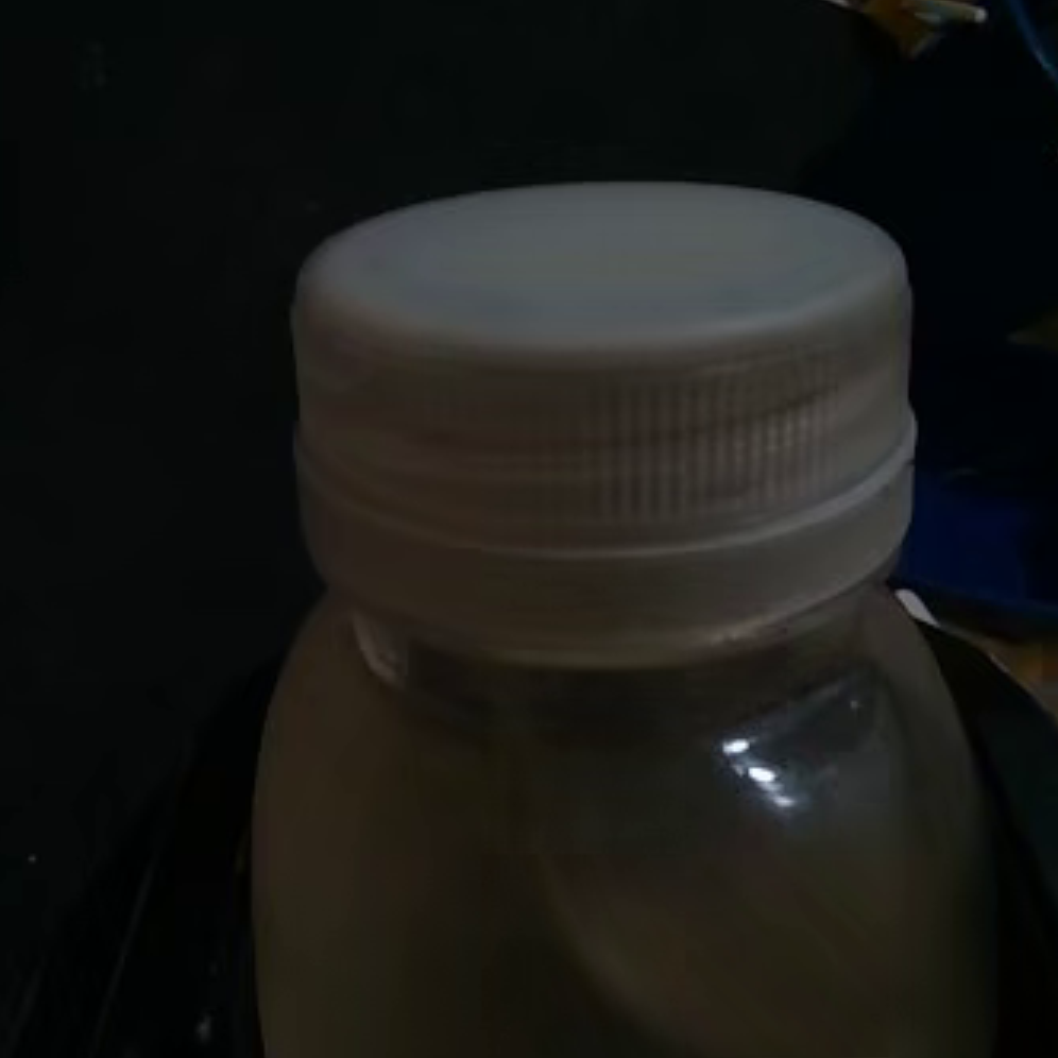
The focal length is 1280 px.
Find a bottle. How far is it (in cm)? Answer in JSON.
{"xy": [556, 801], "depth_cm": 6.3}
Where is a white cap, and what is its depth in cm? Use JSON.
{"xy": [603, 425], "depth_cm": 6.1}
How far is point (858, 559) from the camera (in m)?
0.067
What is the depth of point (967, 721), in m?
0.076
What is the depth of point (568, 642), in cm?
6.2
